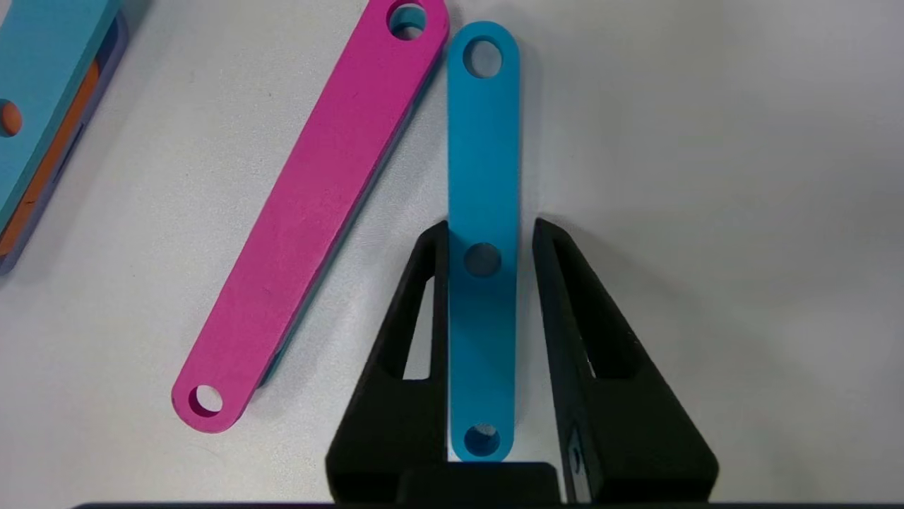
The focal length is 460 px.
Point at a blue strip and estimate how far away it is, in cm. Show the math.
Position in the image: (484, 155)
Opposite edges: (450, 241), (518, 241)
Span in the image = 518 − 450 = 68 px
Real span ≈ 1.8 cm
Depth = focal length × real span ÷ span in the image = 460 × 1.8 ÷ 68 = 12.2 cm
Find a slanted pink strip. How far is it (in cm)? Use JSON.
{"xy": [311, 219], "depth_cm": 11.7}
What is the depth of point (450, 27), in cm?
11.7
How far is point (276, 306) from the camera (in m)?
0.121
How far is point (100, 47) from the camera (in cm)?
11.6
